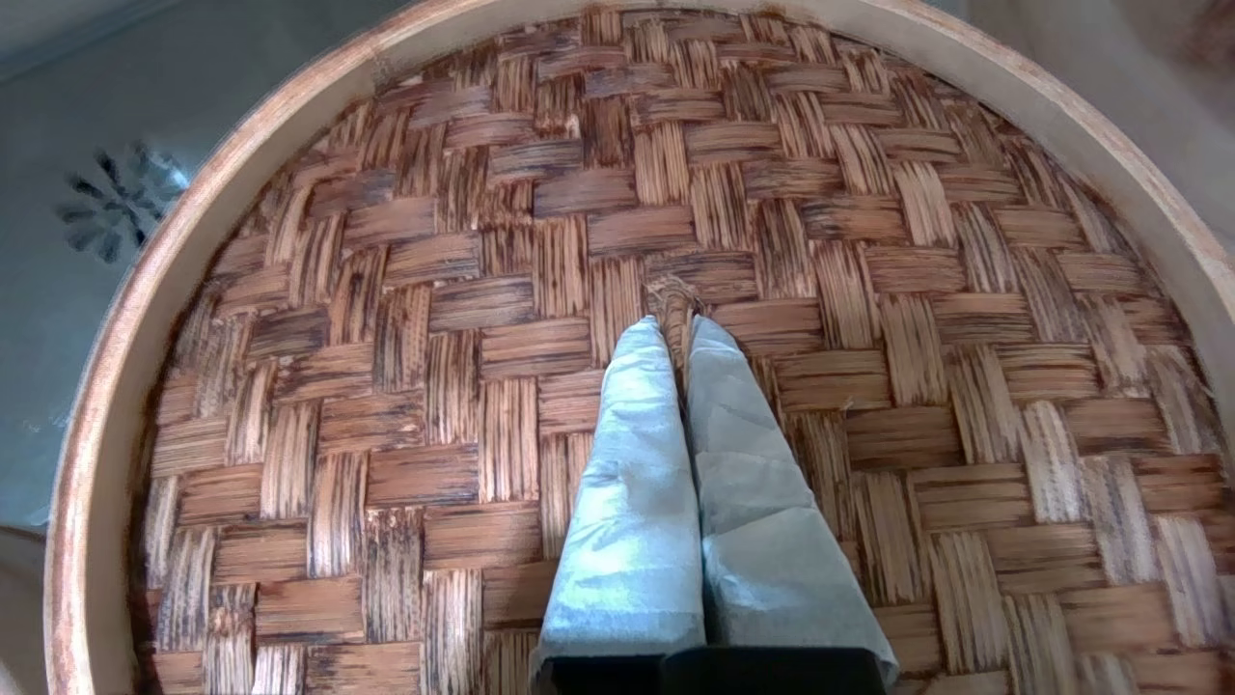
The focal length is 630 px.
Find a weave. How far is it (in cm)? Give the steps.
Position in the image: (435, 386)
Endpoints: (170, 350), (1191, 353)
Span in the image = √((1191 − 170)² + (353 − 350)²) = 1021 px
Actual span ≈ 25.7 cm
Depth = focal length × actual span ÷ span in the image = 630 × 25.7 ÷ 1021 = 15.9 cm
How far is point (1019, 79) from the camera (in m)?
0.172
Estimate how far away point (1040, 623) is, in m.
0.128
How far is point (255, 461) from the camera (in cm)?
15.3
